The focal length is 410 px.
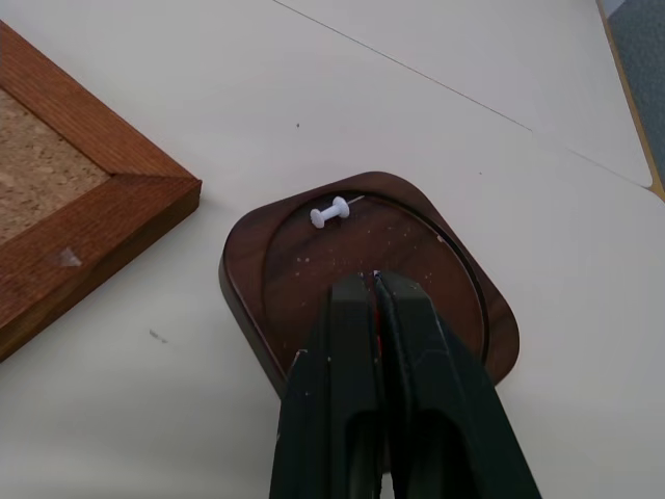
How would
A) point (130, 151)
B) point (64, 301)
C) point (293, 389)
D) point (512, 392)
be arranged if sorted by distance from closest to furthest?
1. point (293, 389)
2. point (64, 301)
3. point (130, 151)
4. point (512, 392)

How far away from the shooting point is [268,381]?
12.5 centimetres

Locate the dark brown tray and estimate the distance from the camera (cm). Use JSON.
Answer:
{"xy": [447, 266], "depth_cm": 16.1}

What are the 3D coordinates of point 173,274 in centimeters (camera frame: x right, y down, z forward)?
(-4.8, 0.8, 12.8)

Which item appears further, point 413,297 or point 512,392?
point 512,392

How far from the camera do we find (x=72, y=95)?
132mm

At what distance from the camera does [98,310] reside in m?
0.11

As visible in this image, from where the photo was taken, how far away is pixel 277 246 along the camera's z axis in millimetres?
137

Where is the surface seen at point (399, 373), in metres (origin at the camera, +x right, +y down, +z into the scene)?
(0.011, 0.019, 0.064)

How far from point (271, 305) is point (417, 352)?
69 mm

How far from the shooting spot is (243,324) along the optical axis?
0.409 feet

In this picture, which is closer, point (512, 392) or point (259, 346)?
point (259, 346)

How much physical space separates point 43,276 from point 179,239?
4.1cm

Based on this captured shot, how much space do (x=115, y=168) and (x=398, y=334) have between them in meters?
0.10

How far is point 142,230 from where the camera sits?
12.0 centimetres

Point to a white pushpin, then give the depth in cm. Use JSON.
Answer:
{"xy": [329, 215], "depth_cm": 14.8}

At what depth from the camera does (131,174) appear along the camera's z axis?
12.5 centimetres

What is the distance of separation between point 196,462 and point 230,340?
0.03m

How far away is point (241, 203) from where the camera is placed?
6.00 inches
